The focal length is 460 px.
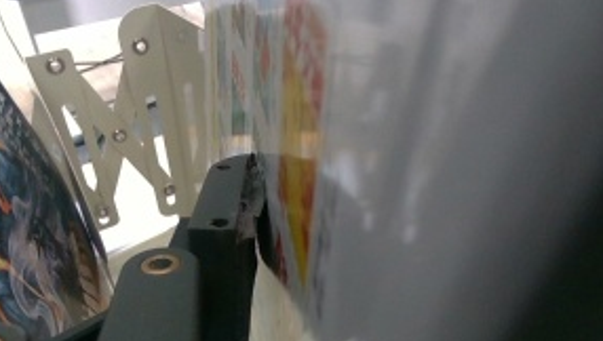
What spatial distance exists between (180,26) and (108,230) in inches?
6.79

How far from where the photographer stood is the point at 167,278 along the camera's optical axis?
0.072 metres

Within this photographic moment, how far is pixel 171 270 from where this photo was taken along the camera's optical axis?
0.243ft

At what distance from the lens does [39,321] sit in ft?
0.583

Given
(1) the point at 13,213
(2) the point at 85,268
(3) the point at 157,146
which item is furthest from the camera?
(3) the point at 157,146

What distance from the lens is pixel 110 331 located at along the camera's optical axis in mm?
60

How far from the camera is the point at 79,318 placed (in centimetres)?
21.6

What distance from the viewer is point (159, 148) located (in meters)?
0.316

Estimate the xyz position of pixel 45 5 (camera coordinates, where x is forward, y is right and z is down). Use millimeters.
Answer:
(1624, -912, -588)

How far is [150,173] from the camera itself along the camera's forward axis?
319mm

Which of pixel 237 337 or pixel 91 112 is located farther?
pixel 91 112

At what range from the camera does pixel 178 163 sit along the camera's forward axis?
323 millimetres

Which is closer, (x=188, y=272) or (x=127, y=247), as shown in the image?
(x=188, y=272)

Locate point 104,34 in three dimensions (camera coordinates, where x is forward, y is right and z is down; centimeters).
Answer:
(232.5, -100.2, -68.9)

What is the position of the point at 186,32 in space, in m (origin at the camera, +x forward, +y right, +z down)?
(0.270, -0.067, -0.080)

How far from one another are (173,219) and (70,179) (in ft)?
0.304

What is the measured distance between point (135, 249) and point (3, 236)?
0.160 meters

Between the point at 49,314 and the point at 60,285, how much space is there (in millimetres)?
23

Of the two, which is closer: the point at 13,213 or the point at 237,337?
the point at 237,337

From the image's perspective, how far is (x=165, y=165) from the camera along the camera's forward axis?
0.327 meters

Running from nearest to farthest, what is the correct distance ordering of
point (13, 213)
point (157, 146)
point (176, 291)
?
point (176, 291) → point (13, 213) → point (157, 146)

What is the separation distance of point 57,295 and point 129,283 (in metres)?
0.164

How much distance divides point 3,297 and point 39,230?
0.056 meters
